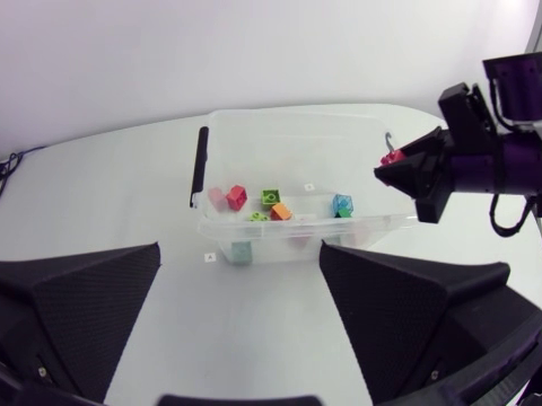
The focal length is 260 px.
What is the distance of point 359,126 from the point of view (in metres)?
0.378

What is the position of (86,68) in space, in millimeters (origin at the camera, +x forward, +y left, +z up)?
(400, 404, 298)

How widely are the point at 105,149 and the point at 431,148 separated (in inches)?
25.60

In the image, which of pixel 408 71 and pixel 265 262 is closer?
pixel 265 262

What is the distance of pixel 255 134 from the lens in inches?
14.85

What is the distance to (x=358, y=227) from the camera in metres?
0.268

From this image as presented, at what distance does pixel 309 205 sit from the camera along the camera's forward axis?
483mm

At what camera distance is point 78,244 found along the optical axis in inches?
15.10

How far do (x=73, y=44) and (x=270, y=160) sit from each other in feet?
1.612

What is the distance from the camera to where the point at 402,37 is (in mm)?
538

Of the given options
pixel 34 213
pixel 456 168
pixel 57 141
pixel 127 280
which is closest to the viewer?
pixel 127 280

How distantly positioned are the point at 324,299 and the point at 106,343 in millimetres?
372

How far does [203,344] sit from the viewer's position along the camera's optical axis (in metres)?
0.329

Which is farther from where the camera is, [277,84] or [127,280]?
[277,84]

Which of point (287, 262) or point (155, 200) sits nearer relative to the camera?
point (287, 262)

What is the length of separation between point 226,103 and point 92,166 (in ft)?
1.219

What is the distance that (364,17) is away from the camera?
0.475 metres

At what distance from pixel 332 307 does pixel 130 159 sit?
0.508 m

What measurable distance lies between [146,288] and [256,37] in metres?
0.556

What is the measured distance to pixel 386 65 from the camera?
616mm

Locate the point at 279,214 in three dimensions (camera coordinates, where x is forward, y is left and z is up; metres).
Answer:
(0.427, -0.014, -0.020)

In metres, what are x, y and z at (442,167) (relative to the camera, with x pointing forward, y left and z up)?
(0.199, -0.161, 0.029)

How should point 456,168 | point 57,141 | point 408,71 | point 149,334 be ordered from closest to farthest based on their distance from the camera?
point 456,168 → point 149,334 → point 57,141 → point 408,71
